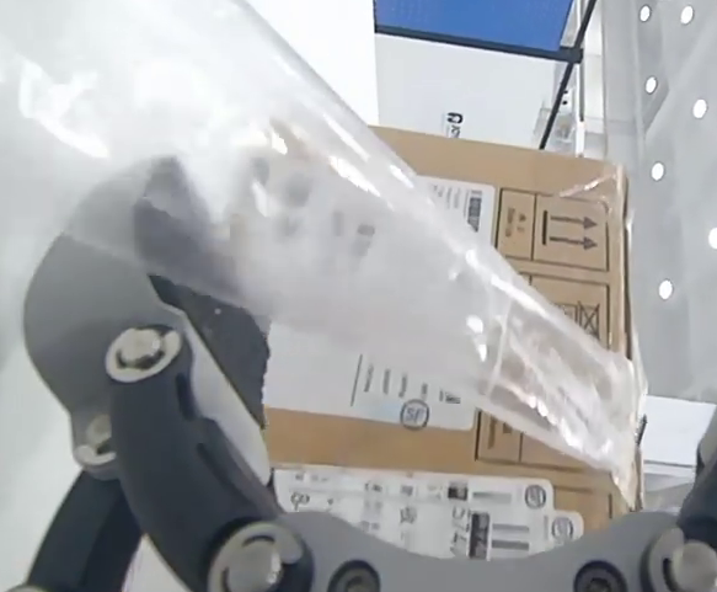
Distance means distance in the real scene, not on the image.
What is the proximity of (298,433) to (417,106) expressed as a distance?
9.507 ft

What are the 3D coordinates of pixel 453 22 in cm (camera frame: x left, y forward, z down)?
(-40.7, 247.6, -122.4)

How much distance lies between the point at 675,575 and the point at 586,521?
0.502ft

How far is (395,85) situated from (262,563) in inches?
116.51

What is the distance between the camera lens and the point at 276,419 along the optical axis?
219mm

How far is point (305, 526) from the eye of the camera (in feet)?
0.239

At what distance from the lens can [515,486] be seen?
204 mm

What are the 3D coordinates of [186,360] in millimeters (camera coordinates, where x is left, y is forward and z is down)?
(22, 86, 8)

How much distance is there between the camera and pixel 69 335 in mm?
91

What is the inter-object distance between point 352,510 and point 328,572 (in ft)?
0.473

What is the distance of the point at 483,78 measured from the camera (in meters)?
2.615

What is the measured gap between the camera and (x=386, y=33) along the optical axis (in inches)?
99.76

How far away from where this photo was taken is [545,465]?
0.205m

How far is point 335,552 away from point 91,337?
0.046 m

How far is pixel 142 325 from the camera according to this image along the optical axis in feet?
0.297

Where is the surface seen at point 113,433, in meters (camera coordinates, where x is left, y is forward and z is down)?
(0.030, 0.083, 0.016)

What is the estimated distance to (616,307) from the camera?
0.729ft
